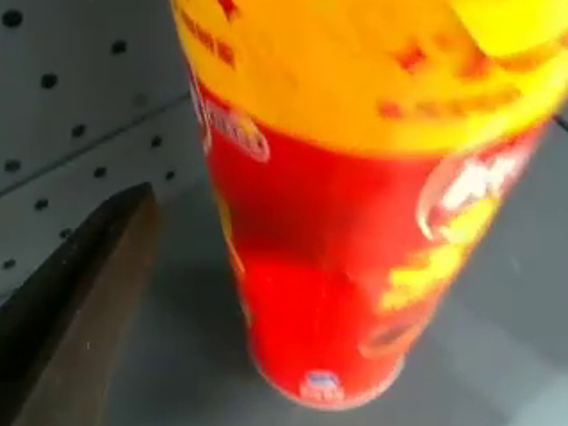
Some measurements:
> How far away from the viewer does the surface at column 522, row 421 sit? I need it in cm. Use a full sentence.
Seen from the camera, the surface at column 522, row 421 lies at a depth of 21.3 cm.
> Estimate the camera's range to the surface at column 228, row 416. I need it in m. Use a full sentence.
The surface at column 228, row 416 has a depth from the camera of 0.217 m.
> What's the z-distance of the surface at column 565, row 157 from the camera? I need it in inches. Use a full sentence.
Relative to the camera, the surface at column 565, row 157 sits at a depth of 10.9 in.
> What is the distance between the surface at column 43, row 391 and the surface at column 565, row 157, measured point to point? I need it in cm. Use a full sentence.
In the real scene, the surface at column 43, row 391 and the surface at column 565, row 157 are separated by 26.4 cm, point to point.
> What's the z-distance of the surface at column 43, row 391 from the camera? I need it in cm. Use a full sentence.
The range from the camera to the surface at column 43, row 391 is 8.1 cm.
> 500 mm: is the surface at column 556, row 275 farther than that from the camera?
Nope.
